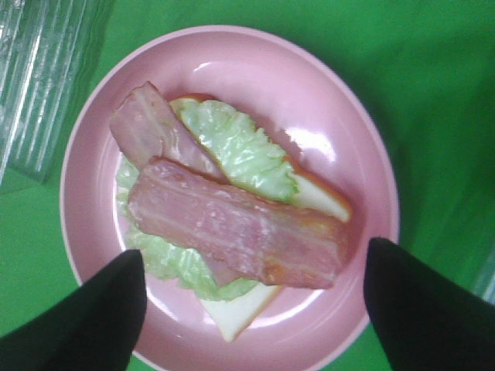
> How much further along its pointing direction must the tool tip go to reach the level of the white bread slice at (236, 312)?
0.085m.
